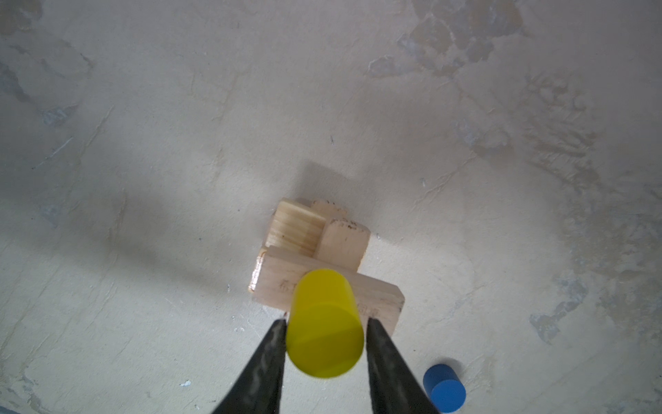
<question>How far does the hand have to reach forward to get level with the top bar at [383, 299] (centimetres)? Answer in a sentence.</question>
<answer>Along where the gripper points, the separation between its tips and the top bar at [383, 299] is 2.4 cm.</answer>
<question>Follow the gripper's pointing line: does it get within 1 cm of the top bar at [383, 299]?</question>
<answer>no</answer>
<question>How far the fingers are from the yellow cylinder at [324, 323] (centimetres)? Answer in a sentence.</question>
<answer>The gap from the gripper tips to the yellow cylinder at [324, 323] is around 1.2 cm.</answer>
